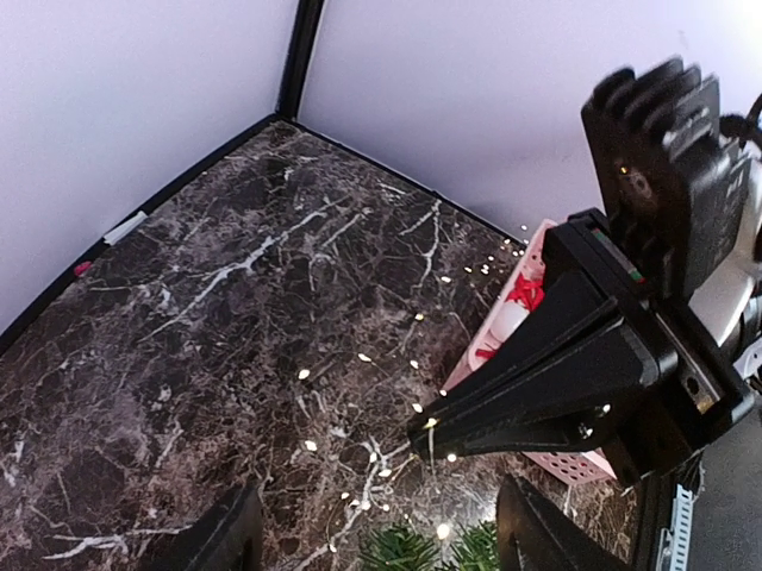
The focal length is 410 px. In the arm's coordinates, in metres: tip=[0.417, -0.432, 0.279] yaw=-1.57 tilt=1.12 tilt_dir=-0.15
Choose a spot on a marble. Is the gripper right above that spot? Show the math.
Marble: pixel (363, 358)
Going straight down, the gripper lands at: (290, 543)
Offset right in the image ≈ 0.061 m
Offset up in the image ≈ 0.187 m
Image right, in the arm's axes = (cos(yaw), sin(yaw)) = (cos(-1.57), sin(-1.57)) = (0.001, -1.000)
Image up, in the arm's axes = (-sin(yaw), cos(yaw)) = (1.000, 0.001)
Move = offset right * image right + offset up * image up = 0.061 * (0.001, -1.000) + 0.187 * (1.000, 0.001) = (0.187, -0.061) m
Target = tip + move = (0.417, -0.432) + (0.187, -0.061) = (0.604, -0.493) m
Length of the move = sqrt(0.187^2 + (-0.061)^2) = 0.197 m
Lined up (within 0.02 m)? 0.197 >= 0.02, so no
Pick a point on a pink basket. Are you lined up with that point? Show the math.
Pink basket: pixel (572, 468)
Going straight down, the gripper lands at: (290, 543)
Offset right in the image ≈ 0.272 m
Offset up in the image ≈ 0.061 m
Image right, in the arm's axes = (cos(yaw), sin(yaw)) = (cos(-1.57), sin(-1.57)) = (0.001, -1.000)
Image up, in the arm's axes = (-sin(yaw), cos(yaw)) = (1.000, 0.001)
Move = offset right * image right + offset up * image up = 0.272 * (0.001, -1.000) + 0.061 * (1.000, 0.001) = (0.061, -0.272) m
Target = tip + move = (0.417, -0.432) + (0.061, -0.272) = (0.478, -0.704) m
Length of the move = sqrt(0.061^2 + (-0.272)^2) = 0.279 m
Lined up (within 0.02 m)? 0.279 >= 0.02, so no
